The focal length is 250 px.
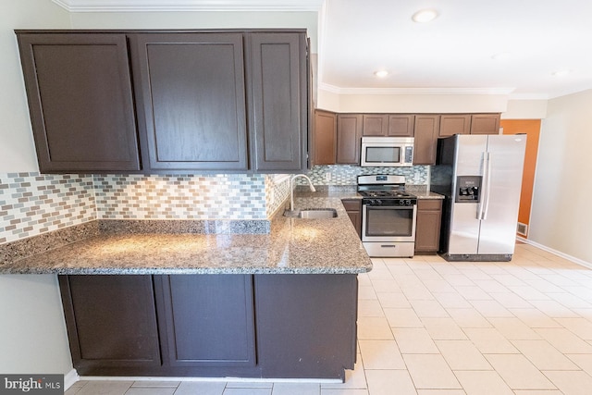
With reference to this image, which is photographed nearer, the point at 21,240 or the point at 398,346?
the point at 21,240

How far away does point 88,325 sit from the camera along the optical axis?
1.59 metres

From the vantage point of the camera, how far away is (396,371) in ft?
5.64

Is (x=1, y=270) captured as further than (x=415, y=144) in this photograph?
No

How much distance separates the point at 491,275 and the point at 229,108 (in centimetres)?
359

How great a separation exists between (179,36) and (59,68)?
2.39ft

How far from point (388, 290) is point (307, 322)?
1.58m

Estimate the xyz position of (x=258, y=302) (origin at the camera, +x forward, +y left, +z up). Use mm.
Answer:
(1516, 226, -630)

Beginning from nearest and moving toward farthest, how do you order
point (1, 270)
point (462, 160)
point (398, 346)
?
point (1, 270) < point (398, 346) < point (462, 160)

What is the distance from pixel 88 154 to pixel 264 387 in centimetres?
183

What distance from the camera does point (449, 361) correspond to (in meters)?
1.80

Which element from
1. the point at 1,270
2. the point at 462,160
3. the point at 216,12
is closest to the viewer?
the point at 1,270

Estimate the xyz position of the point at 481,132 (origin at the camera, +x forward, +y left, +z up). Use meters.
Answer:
(3.71, -2.73, 0.95)

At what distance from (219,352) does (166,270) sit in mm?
678

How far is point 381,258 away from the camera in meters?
3.66

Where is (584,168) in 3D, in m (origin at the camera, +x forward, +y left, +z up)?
(3.40, -3.90, 0.39)

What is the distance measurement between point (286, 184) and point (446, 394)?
2187 mm

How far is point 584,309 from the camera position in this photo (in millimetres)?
2432

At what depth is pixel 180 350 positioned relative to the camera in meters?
1.59

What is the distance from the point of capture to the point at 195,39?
4.75 ft

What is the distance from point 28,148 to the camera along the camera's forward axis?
1.48 metres

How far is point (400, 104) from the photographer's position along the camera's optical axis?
3865 millimetres

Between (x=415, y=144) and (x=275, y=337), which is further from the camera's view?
(x=415, y=144)
